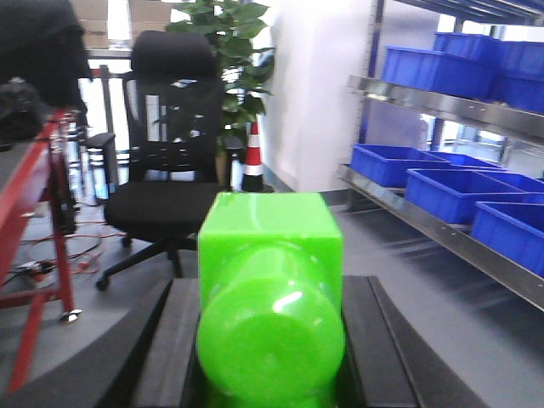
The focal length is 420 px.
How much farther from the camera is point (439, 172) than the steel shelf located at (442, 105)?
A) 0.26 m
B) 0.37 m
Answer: B)
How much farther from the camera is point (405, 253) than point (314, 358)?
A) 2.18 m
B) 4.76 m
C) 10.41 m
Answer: A)
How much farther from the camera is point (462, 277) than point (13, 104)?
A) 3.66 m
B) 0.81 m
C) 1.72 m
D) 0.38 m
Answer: B)
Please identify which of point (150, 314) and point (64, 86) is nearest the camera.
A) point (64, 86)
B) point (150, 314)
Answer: B)
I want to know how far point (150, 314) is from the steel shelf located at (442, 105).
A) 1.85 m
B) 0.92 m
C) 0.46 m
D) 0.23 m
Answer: A)
